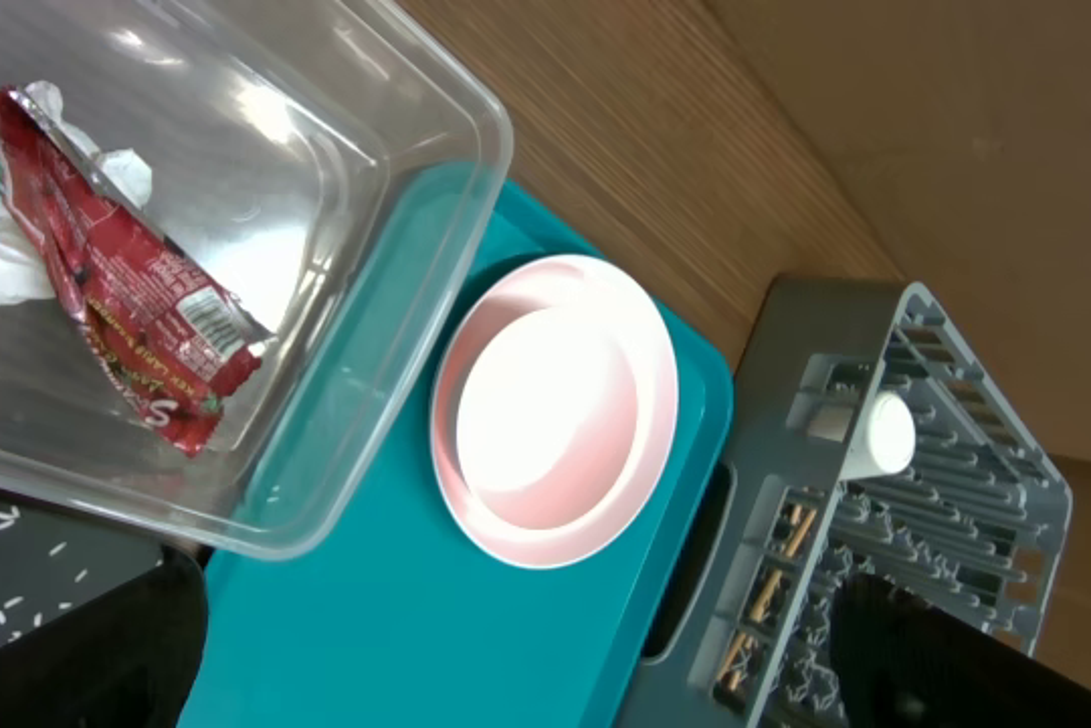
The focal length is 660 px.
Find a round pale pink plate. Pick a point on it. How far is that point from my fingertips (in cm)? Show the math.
Where the fingertips would meet: pixel (515, 599), depth ≈ 9.5 cm
Round pale pink plate: pixel (574, 284), depth ≈ 39.0 cm
Ahead = object depth - fingertip depth = 39.0 - 9.5 = 29.5 cm
Right of the fingertips ≈ 3.2 cm
Down from the fingertips ≈ -8.3 cm
Distance = √(ahead² + right² + down²) = √(29.5² + 3.2² + (-8.3)²) = 30.8 cm
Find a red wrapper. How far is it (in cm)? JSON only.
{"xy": [162, 320], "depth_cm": 26.1}
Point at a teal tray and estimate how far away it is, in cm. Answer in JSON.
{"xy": [382, 633], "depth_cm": 35.7}
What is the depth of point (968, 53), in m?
0.401
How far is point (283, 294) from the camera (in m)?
0.307
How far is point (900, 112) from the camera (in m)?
0.470
